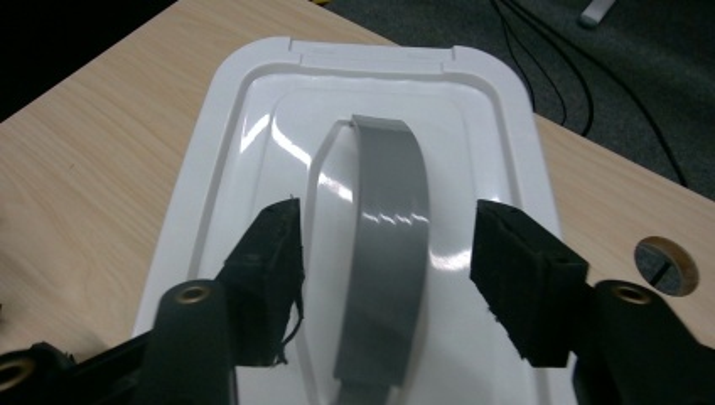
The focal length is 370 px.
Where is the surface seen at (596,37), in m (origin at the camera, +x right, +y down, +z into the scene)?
(0.891, -0.611, 1.354)

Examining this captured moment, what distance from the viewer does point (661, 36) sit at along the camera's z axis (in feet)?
4.501

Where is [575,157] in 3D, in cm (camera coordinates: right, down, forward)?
(20.4, -4.1, 34.0)

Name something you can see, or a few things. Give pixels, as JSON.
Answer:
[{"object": "flat grey handle", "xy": [392, 210]}]

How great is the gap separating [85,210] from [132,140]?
7.2cm

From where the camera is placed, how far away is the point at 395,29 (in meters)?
1.323

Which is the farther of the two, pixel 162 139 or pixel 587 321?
pixel 162 139

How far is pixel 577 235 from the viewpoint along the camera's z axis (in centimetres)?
30.5

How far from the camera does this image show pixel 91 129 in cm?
33.5

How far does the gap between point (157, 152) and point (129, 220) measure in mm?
66

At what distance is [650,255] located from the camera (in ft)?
1.039

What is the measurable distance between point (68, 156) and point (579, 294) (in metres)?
0.394

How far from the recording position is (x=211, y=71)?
37.0 cm

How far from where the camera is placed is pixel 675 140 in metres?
1.166

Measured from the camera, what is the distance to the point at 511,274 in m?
0.083

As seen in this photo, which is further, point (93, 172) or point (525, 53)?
point (525, 53)

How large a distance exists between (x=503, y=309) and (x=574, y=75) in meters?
1.458

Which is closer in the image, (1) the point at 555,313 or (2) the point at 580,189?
(1) the point at 555,313
